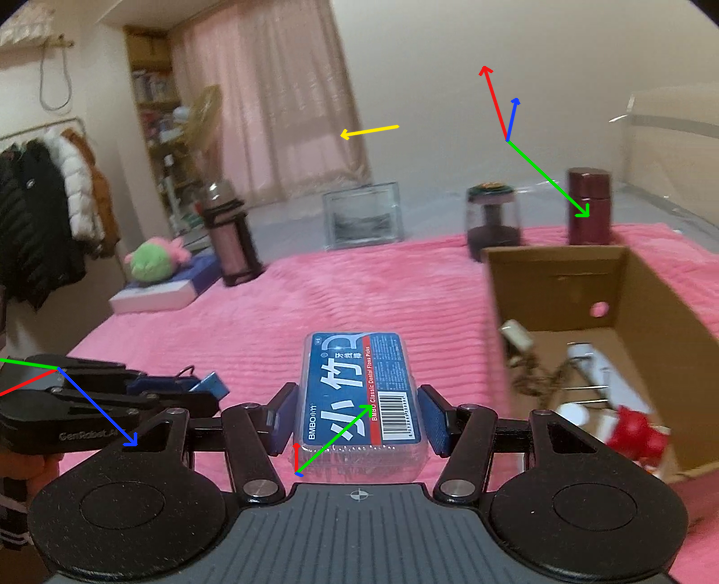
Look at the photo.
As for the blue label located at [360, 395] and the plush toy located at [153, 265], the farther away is the plush toy.
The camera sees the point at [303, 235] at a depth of 120.0cm.
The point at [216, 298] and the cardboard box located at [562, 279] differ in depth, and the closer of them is the cardboard box located at [562, 279].
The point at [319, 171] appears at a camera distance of 213.7cm.
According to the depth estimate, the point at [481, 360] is 40.3cm from the camera.
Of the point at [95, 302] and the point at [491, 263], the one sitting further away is the point at [95, 302].
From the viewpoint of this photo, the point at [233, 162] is 217.8cm away.
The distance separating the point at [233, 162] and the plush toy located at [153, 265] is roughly 165.6cm.
